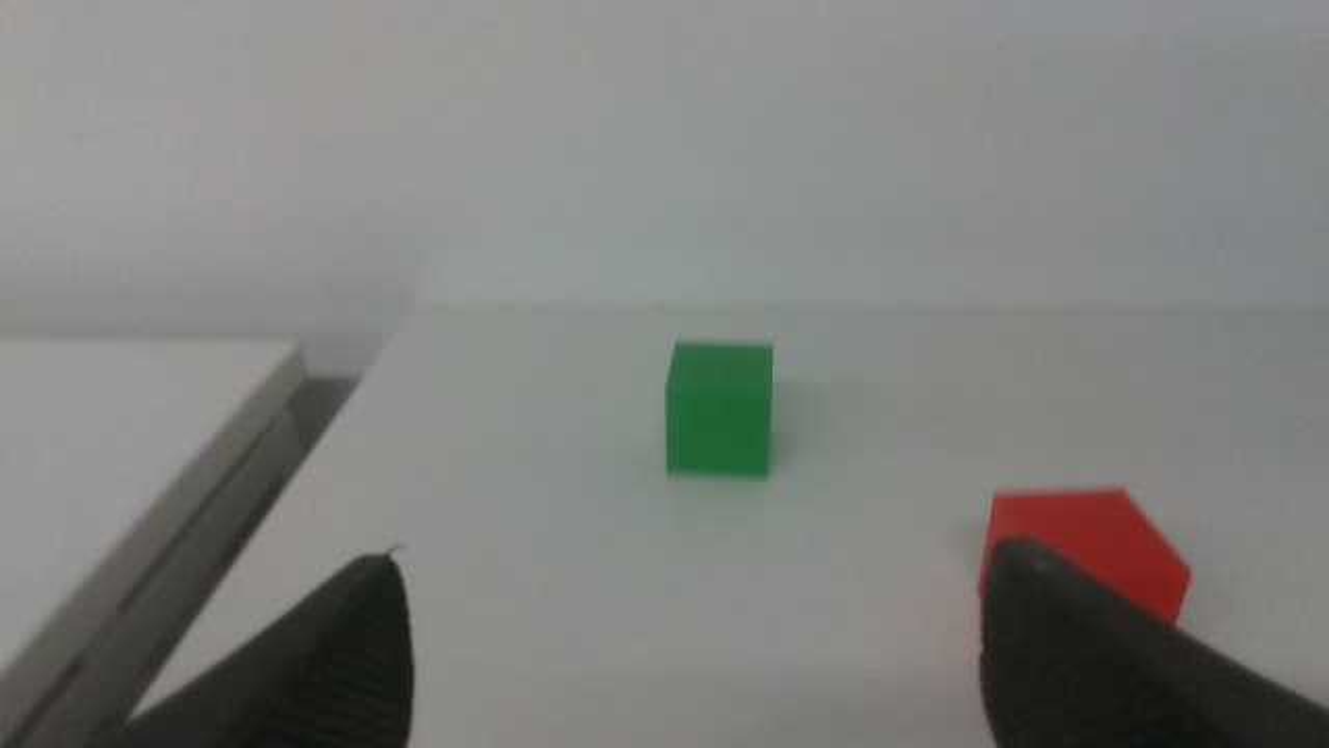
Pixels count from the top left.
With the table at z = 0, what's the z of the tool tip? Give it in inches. 7.2
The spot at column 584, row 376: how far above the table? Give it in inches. 0.0
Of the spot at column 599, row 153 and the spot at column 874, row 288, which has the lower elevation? spot at column 874, row 288
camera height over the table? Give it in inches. 10.5
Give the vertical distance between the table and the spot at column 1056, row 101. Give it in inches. 5.6
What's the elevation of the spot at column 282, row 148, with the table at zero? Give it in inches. 4.4
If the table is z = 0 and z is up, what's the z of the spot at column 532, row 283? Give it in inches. 0.7
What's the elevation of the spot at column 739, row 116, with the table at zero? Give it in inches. 5.2
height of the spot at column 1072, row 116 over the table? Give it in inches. 5.2
